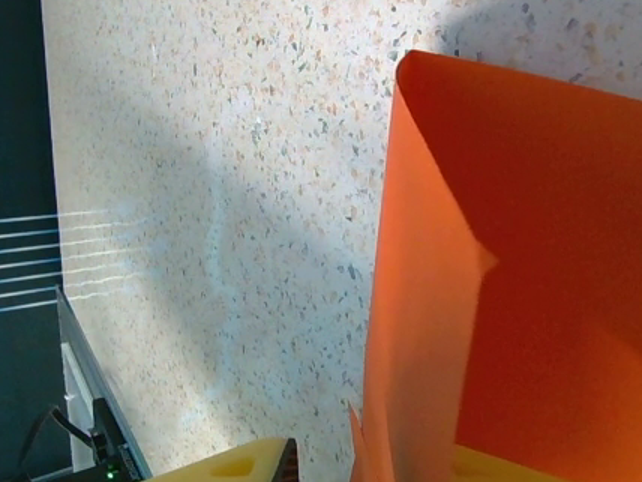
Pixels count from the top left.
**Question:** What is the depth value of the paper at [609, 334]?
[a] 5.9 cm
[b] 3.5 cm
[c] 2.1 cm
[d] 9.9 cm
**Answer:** d

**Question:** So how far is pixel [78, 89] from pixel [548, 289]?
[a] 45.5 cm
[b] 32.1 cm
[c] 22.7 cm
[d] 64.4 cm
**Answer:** a

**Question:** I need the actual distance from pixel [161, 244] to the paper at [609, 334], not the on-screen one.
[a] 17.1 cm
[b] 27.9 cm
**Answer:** b

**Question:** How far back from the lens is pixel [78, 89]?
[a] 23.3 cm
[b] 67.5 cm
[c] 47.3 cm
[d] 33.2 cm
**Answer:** c

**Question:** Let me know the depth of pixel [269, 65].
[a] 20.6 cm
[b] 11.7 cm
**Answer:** a

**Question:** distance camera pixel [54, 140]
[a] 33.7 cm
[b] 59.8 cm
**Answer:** b

